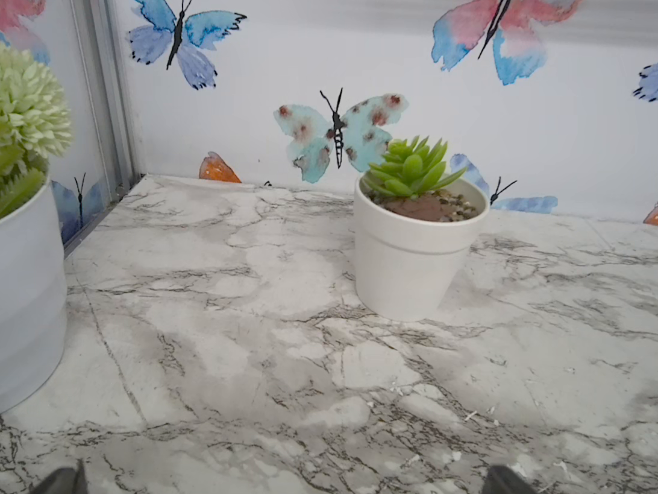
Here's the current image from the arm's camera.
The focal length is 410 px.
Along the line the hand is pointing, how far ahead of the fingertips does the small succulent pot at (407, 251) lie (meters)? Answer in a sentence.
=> The forward distance from the fingertips along the gripper's pointing direction to the small succulent pot at (407, 251) is 0.178m.
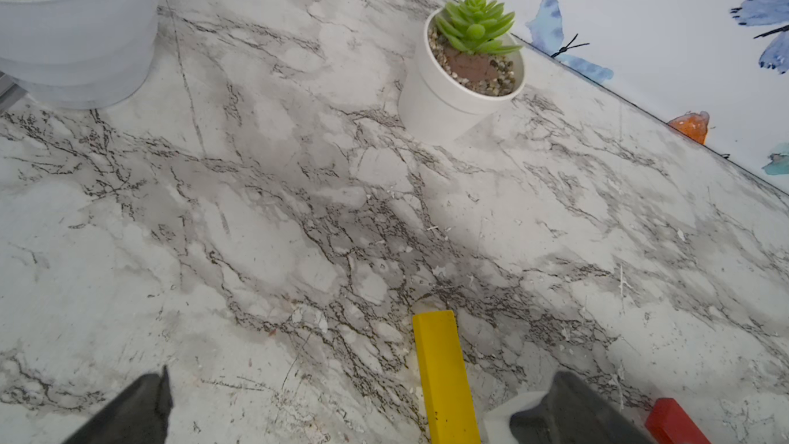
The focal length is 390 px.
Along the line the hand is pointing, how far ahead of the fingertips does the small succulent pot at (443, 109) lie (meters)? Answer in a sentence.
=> The forward distance from the fingertips along the gripper's pointing direction to the small succulent pot at (443, 109) is 0.242m.
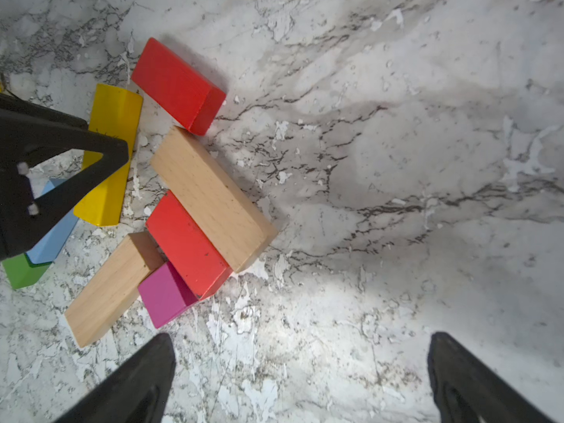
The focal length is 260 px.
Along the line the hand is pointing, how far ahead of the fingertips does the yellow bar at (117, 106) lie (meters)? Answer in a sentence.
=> The forward distance from the fingertips along the gripper's pointing direction to the yellow bar at (117, 106) is 0.122m.
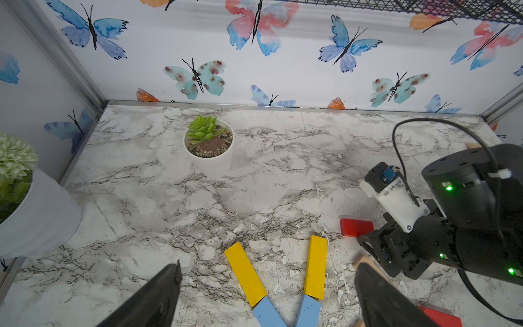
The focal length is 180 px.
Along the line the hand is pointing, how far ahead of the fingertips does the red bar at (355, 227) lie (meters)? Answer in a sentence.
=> The forward distance from the fingertips along the gripper's pointing direction to the red bar at (355, 227) is 0.208m.
